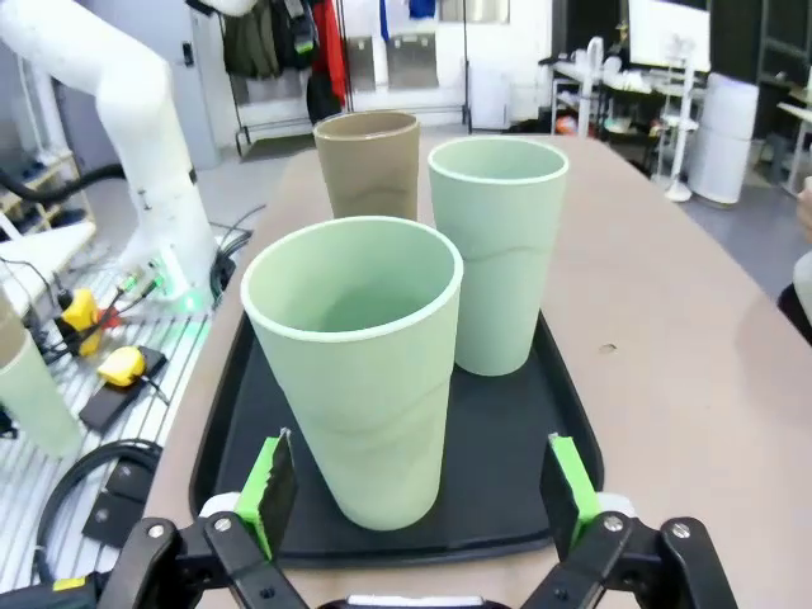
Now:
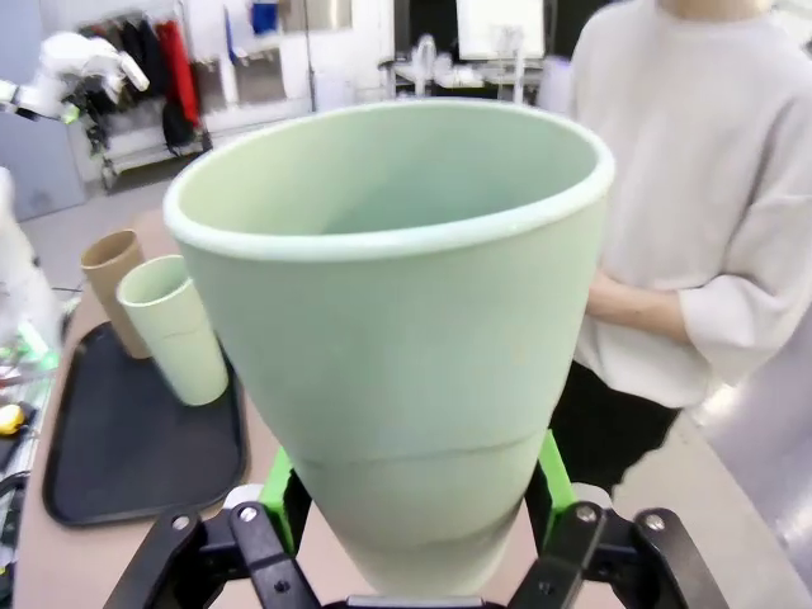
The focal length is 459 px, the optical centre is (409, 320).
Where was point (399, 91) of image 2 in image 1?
[560, 91]
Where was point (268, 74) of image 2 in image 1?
[420, 59]
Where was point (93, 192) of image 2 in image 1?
[226, 157]
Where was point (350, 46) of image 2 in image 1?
[507, 40]
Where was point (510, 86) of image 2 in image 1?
[678, 98]
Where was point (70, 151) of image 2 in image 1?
[207, 111]
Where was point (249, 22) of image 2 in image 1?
[405, 3]
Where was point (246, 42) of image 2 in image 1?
[401, 22]
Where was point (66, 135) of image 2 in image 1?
[204, 93]
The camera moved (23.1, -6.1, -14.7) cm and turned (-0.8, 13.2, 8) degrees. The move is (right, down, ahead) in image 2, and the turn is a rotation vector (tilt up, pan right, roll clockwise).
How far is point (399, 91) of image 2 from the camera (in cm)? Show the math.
Same point in image 1: (560, 91)
Lens distortion: too large to triangulate
Estimated depth ≈ 314.7 cm
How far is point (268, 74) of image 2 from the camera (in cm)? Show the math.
Same point in image 1: (420, 59)
Lens distortion: too large to triangulate
Estimated depth ≈ 344.9 cm
